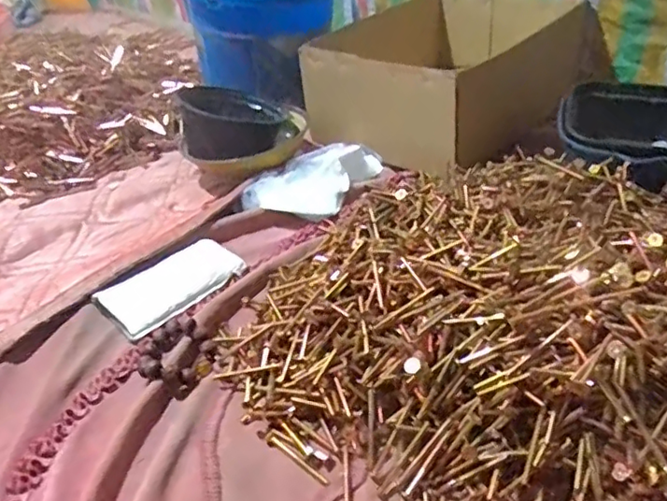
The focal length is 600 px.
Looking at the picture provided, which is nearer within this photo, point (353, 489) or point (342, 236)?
point (353, 489)

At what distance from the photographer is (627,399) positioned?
1.413 feet

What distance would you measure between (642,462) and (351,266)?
11.86 inches

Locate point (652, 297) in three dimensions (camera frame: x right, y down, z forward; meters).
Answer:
(0.252, 0.037, 0.472)

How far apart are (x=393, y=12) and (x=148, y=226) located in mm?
611

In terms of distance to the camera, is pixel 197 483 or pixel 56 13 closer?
pixel 197 483

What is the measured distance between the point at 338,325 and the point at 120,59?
922 mm

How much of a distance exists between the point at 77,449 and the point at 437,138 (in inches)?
23.58

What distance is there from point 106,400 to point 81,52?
923 millimetres

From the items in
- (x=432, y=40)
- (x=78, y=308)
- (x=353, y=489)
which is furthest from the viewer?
(x=432, y=40)

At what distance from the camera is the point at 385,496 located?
48.2 cm

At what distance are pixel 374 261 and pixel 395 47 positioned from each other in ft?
2.139

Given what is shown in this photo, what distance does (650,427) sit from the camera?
1.398ft

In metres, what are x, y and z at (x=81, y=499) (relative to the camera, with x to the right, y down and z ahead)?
(-0.207, 0.204, 0.490)

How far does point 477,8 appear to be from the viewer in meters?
1.085

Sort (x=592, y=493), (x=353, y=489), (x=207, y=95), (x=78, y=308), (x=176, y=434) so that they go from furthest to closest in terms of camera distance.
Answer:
(x=207, y=95), (x=78, y=308), (x=176, y=434), (x=353, y=489), (x=592, y=493)

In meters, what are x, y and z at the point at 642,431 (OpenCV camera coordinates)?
(0.220, 0.129, 0.426)

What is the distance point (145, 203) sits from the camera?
2.839 feet

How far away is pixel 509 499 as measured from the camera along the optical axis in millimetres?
452

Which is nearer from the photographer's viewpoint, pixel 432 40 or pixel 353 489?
pixel 353 489

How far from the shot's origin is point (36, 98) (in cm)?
96.8

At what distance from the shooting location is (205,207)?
798 mm

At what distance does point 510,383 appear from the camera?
0.468m
